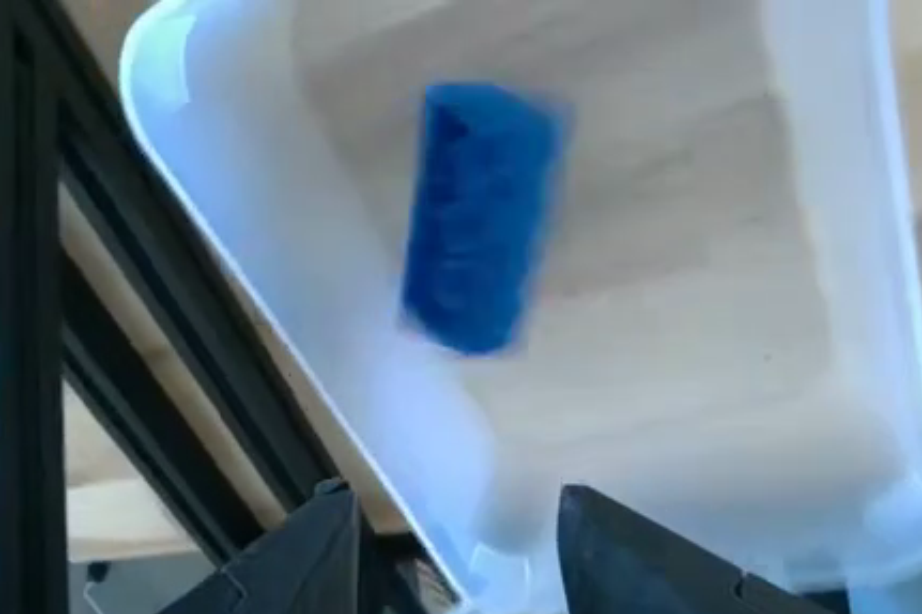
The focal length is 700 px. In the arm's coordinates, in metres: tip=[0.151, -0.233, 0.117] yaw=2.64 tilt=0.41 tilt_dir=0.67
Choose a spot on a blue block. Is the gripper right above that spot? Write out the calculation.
Blue block: pixel (475, 215)
Going straight down, the gripper lands at: (498, 217)
Offset right in the picture ≈ -0.006 m
Offset up in the picture ≈ 0.000 m
Picture right, in the arm's axes = (cos(yaw), sin(yaw)) = (cos(2.64), sin(2.64)) = (-0.877, 0.481)
Picture up, in the arm's axes = (-sin(yaw), cos(yaw)) = (-0.481, -0.877)
Move = offset right × picture right + offset up × picture up = -0.006 × (-0.877, 0.481) + 0.000 × (-0.481, -0.877) = (0.005, -0.003) m
Goal = tip + move = (0.151, -0.233) + (0.005, -0.003) = (0.156, -0.236) m
Length of the move = √(0.005² + (-0.003)²) = 0.006 m
Lined up (within 0.02 m)? 0.006 < 0.02, so yes
